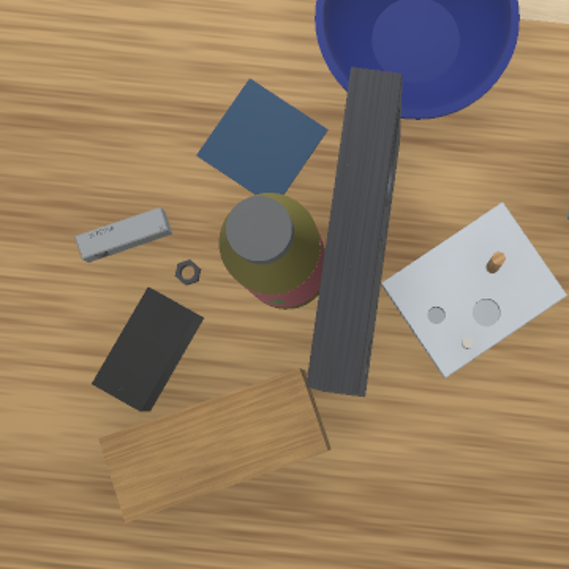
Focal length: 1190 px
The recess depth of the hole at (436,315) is 9 mm.
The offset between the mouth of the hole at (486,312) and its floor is 6 mm.
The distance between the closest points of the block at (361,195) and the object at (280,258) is 6 mm.
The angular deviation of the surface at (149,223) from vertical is 90 degrees.
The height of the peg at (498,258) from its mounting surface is 40 mm.
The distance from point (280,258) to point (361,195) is 47 mm.
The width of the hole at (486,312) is 16 mm.
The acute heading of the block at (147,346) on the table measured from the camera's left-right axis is 60 degrees.
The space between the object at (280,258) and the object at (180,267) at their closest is 25 mm.
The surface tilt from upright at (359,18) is 48 degrees.
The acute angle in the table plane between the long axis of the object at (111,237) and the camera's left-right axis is 19 degrees.
